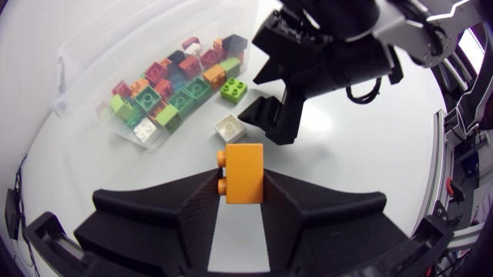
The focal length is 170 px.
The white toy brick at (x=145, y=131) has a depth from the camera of 21 centimetres.
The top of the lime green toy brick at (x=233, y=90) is 2 centimetres above the table.
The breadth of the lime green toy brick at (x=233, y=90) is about 4 centimetres.
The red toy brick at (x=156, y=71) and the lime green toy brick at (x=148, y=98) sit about 4 centimetres from each other.
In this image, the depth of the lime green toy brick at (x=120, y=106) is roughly 14 centimetres.
